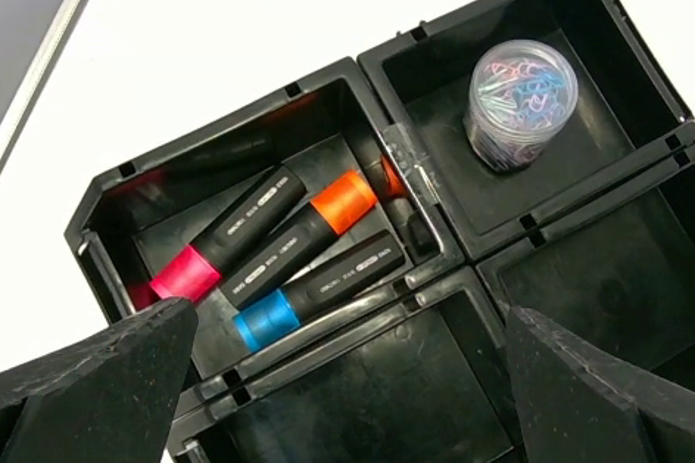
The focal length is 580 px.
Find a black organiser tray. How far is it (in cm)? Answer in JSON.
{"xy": [629, 120], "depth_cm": 36.9}
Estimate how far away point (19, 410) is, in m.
0.079
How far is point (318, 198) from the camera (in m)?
0.341
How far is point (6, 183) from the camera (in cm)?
35.1
